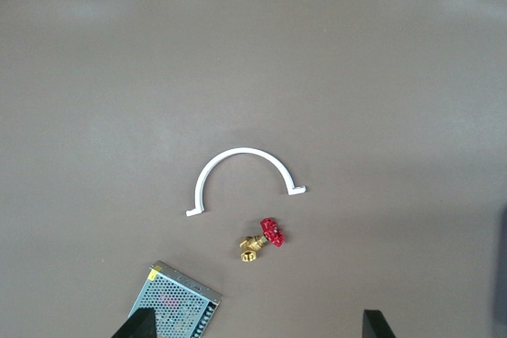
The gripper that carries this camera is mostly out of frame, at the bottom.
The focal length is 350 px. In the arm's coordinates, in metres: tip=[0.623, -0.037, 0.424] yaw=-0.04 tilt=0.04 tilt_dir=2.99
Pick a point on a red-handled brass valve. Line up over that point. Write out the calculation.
Red-handled brass valve: pixel (251, 244)
Where the gripper would land: (285, 211)
Offset right in the image ≈ -0.055 m
Offset up in the image ≈ -0.049 m
Image right, in the arm's axes = (cos(yaw), sin(yaw)) = (cos(-0.04), sin(-0.04)) = (0.999, -0.040)
Image up, in the arm's axes = (-sin(yaw), cos(yaw)) = (0.040, 0.999)
Move = offset right × image right + offset up × image up = -0.055 × (0.999, -0.040) + (-0.049) × (0.040, 0.999) = (-0.057, -0.047) m
Goal = tip + move = (0.623, -0.037) + (-0.057, -0.047) = (0.566, -0.084) m
Length of the move = √((-0.057)² + (-0.047)²) = 0.074 m
Lined up already (within 0.02 m)? 0.074 ≥ 0.02, so no
